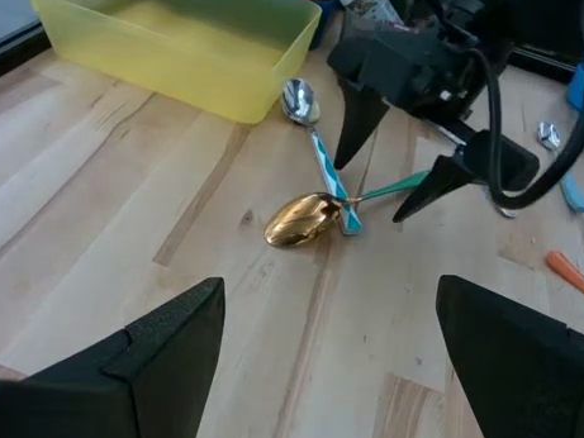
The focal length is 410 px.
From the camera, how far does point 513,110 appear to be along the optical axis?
54.1 centimetres

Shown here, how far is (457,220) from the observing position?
0.379 metres

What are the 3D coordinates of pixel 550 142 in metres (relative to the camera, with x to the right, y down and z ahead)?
(0.315, -0.094, 0.494)

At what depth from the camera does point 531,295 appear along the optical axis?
0.336 m

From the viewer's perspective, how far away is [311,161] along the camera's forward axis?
0.395 metres

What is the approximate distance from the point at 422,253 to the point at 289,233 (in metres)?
0.116

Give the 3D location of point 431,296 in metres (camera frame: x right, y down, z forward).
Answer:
(0.108, 0.060, 0.316)

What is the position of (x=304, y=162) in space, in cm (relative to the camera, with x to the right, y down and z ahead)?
(1.2, -5.4, 39.1)

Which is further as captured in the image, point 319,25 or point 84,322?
point 319,25

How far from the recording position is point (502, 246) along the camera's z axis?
0.368 metres

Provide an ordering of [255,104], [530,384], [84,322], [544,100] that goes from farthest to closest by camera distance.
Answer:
[544,100] > [255,104] > [84,322] > [530,384]

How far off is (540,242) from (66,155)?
0.429 metres

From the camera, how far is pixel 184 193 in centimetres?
33.9

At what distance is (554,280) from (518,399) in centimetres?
33.5

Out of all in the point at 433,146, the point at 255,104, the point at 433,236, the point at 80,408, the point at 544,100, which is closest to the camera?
the point at 80,408

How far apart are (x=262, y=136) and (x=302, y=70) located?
14.5 cm

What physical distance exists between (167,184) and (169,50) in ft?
0.430

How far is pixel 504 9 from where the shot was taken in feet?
0.809

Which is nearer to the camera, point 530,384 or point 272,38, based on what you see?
point 530,384

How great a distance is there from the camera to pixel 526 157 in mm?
270

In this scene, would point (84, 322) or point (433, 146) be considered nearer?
point (84, 322)

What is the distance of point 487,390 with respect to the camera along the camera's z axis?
84mm

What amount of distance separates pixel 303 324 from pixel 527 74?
0.580 m
